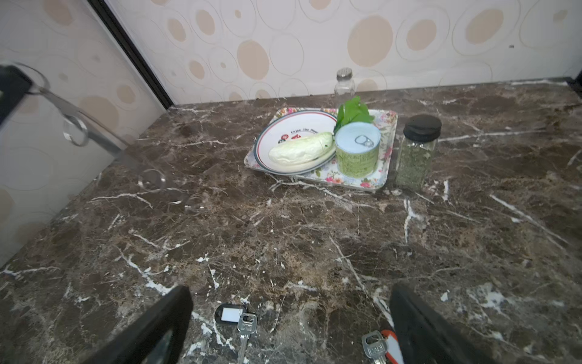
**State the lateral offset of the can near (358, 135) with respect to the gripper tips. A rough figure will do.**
11 centimeters right

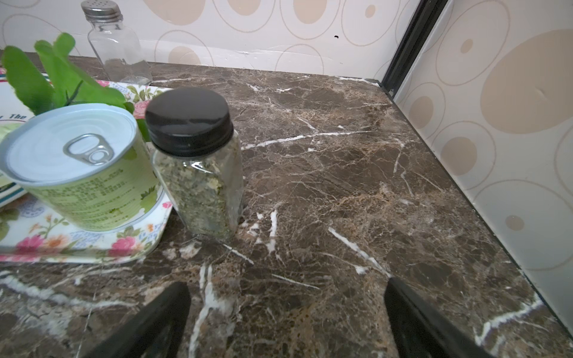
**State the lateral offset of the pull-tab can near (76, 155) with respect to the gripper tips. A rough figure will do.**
14 centimeters left

